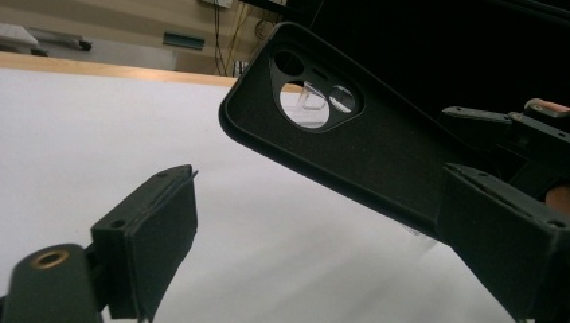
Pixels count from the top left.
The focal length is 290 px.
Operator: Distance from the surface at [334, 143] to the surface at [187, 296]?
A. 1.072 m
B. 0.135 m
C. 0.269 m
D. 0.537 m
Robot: B.
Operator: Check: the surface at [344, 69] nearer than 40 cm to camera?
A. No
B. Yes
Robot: B.
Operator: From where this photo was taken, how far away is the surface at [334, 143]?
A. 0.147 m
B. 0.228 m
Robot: A.
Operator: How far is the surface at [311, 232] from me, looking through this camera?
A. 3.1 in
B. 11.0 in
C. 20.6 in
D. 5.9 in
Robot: B.
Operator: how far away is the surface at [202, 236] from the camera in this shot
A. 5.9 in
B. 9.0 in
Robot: B.
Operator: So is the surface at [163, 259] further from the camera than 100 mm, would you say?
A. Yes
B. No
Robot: B.
